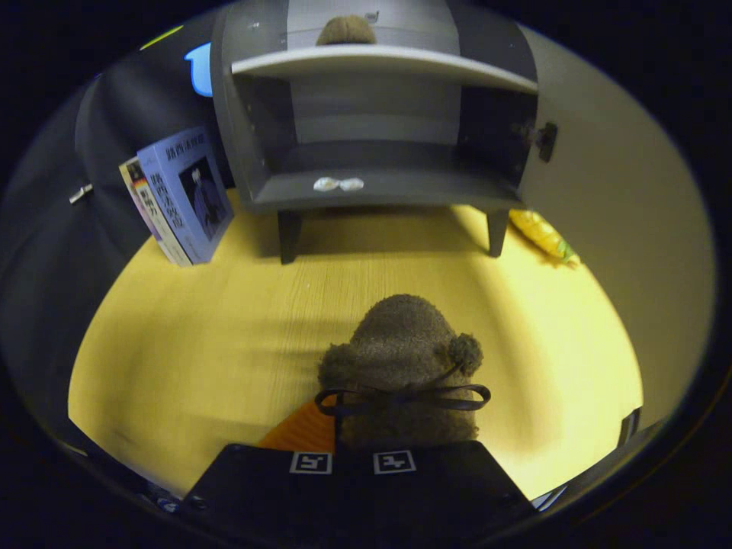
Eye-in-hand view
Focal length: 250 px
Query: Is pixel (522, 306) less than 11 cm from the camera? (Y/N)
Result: N
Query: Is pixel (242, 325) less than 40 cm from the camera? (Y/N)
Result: Y
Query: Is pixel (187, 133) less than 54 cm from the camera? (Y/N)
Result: Y
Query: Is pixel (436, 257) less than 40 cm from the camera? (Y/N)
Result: Y
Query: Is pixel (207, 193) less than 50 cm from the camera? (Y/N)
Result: Y
